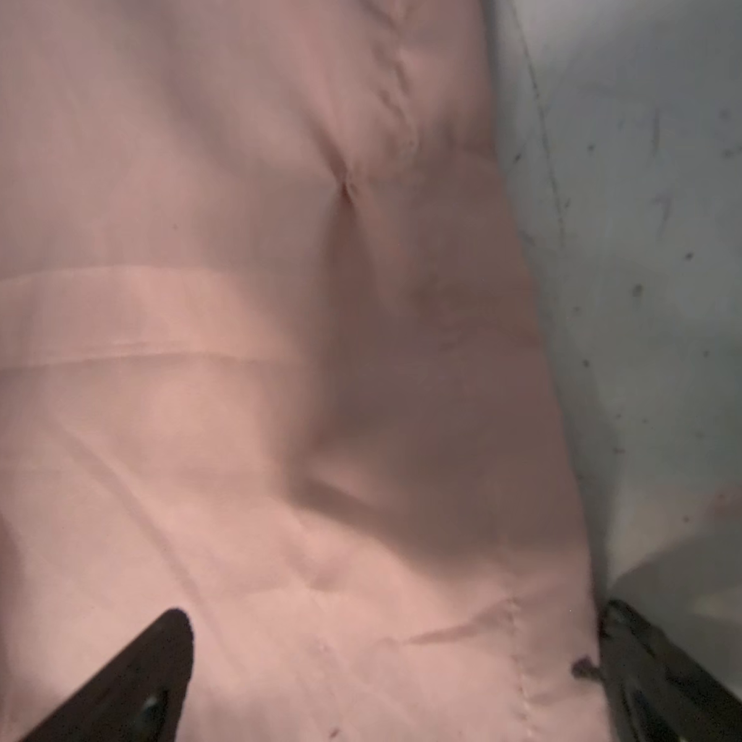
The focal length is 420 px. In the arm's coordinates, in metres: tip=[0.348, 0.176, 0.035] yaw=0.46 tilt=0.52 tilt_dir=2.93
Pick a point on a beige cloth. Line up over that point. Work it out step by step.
Beige cloth: at (174, 227)
Spot straight below the gripper: (406, 586)
Offset right in the picture ≈ -0.060 m
Offset up in the picture ≈ 0.086 m
Picture right, in the arm's axes = (cos(yaw), sin(yaw)) = (cos(0.46), sin(0.46)) = (0.896, 0.444)
Picture up, in the arm's axes = (-sin(yaw), cos(yaw)) = (-0.444, 0.896)
Move = offset right * picture right + offset up * picture up = -0.060 * (0.896, 0.444) + 0.086 * (-0.444, 0.896) = (-0.092, 0.050) m
Target = tip + move = (0.348, 0.176) + (-0.092, 0.050) = (0.256, 0.226) m
Length of the move = sqrt((-0.092)^2 + 0.050^2) = 0.105 m
Lined up before moving (within 0.02 m)? 0.105 >= 0.02, so no
